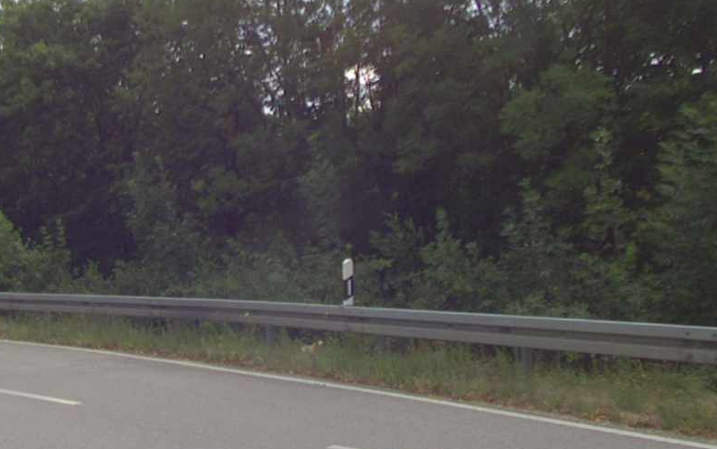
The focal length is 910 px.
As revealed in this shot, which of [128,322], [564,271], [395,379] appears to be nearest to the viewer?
[395,379]

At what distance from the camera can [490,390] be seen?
937 cm

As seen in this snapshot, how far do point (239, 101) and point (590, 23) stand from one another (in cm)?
874

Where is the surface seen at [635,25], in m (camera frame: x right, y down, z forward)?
(4.21, -3.05, 15.61)

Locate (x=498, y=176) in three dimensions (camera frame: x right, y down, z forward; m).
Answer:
(2.76, -0.96, 19.74)

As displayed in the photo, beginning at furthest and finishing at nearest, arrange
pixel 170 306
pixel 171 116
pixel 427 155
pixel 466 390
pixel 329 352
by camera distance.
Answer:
pixel 171 116 > pixel 427 155 > pixel 170 306 > pixel 329 352 > pixel 466 390

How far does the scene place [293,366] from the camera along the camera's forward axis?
11.2m

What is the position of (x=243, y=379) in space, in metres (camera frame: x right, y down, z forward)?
(-1.32, 1.72, 10.39)

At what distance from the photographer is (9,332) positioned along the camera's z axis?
1543 centimetres

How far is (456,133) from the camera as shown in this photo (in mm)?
16790

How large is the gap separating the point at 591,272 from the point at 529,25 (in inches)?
279

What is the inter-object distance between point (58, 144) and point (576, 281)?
17.7 metres

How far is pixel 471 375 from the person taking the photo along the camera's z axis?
9864 millimetres

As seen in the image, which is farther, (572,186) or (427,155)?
(427,155)

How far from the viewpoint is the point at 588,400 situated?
28.5 ft

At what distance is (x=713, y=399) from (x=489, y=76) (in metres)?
9.91

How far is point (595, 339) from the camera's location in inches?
358

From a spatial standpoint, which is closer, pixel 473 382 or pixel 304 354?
pixel 473 382

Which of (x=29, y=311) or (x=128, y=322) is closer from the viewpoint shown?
(x=128, y=322)

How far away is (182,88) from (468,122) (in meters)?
8.72

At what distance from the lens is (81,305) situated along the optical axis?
48.8 feet

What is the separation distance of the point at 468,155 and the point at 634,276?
365 inches

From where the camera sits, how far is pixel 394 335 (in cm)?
1155
